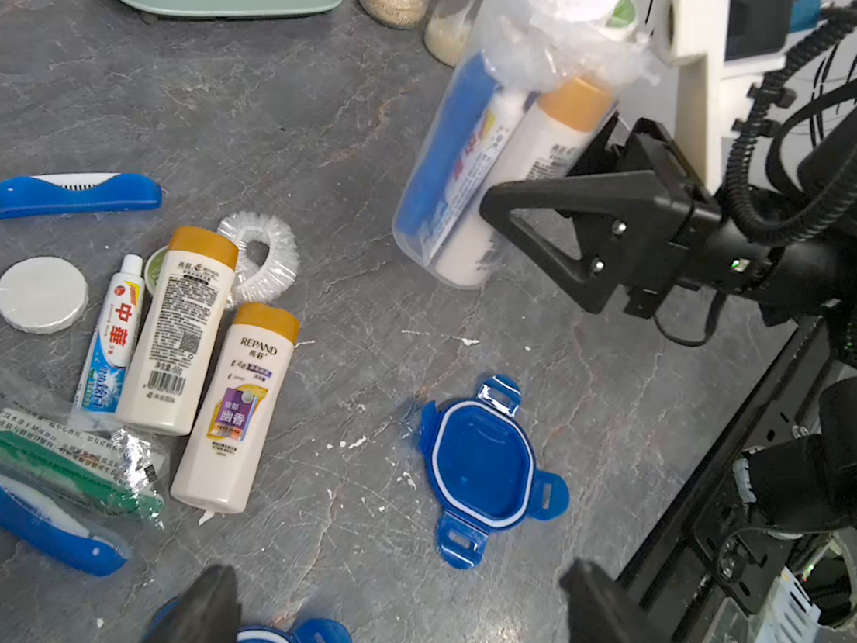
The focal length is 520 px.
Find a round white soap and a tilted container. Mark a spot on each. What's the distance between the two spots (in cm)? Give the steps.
Round white soap: pixel (41, 295), depth ≈ 30.5 cm
Tilted container: pixel (444, 179), depth ≈ 26.3 cm
Gap across the image ≈ 24.0 cm
Depth gap = 30.5 - 26.3 = 4.2 cm
Total distance = √(gap across the image² + depth gap²) = √(24.0² + 4.2²) = 24.4 cm
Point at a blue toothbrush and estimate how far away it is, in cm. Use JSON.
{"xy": [14, 513], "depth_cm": 25.0}
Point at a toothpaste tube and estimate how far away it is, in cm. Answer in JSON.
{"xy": [115, 342], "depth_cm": 30.7}
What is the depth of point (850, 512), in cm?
36.0
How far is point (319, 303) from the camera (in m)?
0.39
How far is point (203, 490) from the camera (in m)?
0.28
